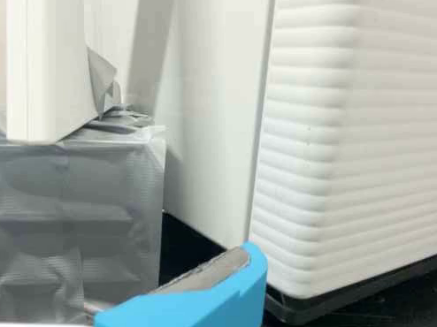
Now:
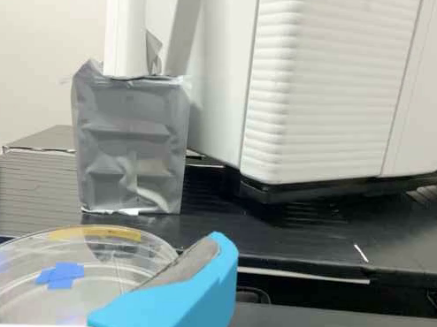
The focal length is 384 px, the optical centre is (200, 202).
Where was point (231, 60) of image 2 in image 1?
[224, 96]
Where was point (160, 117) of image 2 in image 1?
[115, 196]
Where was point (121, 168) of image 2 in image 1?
[56, 274]
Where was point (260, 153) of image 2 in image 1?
[281, 251]
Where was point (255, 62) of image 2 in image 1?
[270, 103]
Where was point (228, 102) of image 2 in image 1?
[222, 159]
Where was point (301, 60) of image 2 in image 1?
[352, 107]
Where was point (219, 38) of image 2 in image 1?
[204, 60]
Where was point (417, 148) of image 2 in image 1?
out of view
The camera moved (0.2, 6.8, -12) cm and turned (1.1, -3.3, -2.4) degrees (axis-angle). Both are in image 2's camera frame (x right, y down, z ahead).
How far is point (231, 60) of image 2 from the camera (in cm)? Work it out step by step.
Match in image 1: (224, 96)
Lens distortion: small
Without the rotation = (224, 96) rotated by (-1.1, 3.3, 2.4) degrees = (250, 105)
Disparity in y = 105 − 60 = 45 px
Pixels from centre = 105 − 202 = -97 px
Depth = (focal length × move down − pixels from centre × move ahead) ÷ disparity = (384 × 6.8 − (-97) × (-12)) ÷ 45 = (2611.2 − 1164) ÷ 45 = 1447.2 ÷ 45 = 32.2 cm
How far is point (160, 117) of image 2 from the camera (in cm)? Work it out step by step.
Match in image 1: (115, 196)
Lens distortion: small
Without the rotation = (115, 196) rotated by (-1.1, 3.3, 2.4) degrees = (138, 200)
Disparity in y = 200 − 117 = 83 px
Pixels from centre = 200 − 202 = -2 px
Depth = (focal length × move down − pixels from centre × move ahead) ÷ disparity = (384 × 6.8 − (-2) × (-12)) ÷ 83 = (2611.2 − 24) ÷ 83 = 2587.2 ÷ 83 = 31.2 cm
